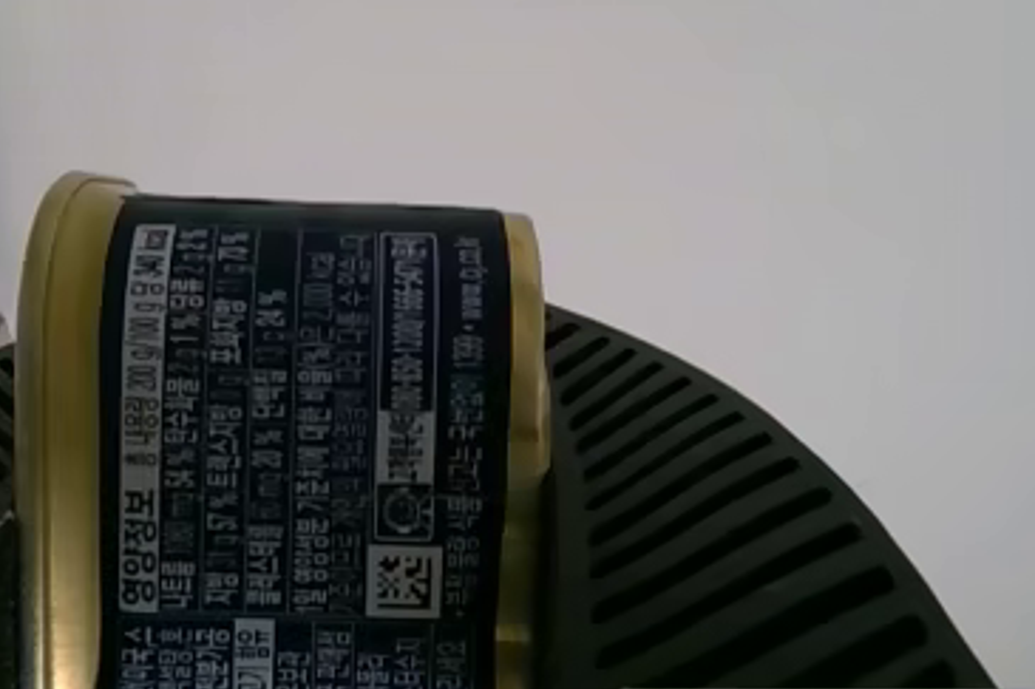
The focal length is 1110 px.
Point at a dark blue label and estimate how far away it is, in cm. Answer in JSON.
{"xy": [307, 361], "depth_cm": 10.1}
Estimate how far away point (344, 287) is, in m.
0.102
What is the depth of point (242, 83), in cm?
74.3
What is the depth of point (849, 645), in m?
0.080
